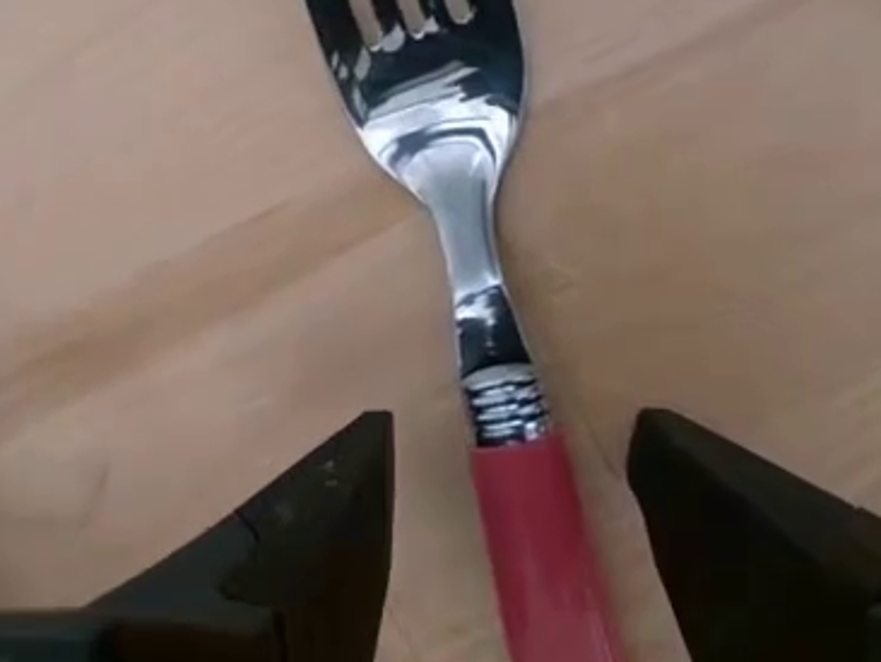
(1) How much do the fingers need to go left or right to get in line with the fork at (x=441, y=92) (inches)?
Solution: Left by 0.4 in.
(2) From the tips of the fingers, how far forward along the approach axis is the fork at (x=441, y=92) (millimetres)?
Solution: Roughly 9 mm.
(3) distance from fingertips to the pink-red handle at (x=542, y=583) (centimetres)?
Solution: Roughly 1.8 cm.
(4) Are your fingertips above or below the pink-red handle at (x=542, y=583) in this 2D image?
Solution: Above.
